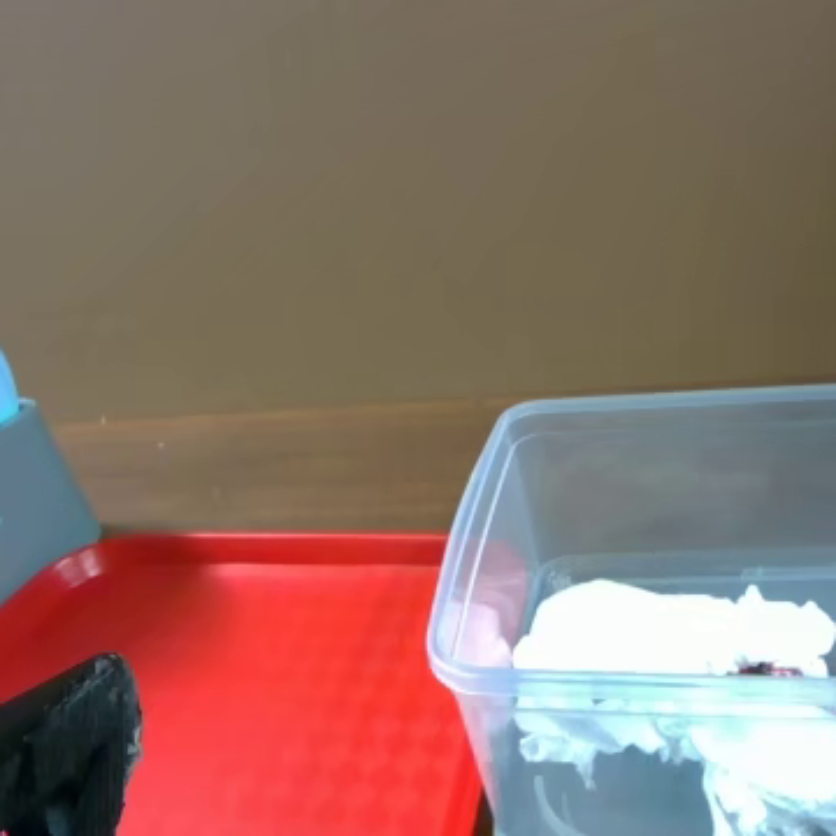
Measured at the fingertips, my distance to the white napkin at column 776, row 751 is 149mm.
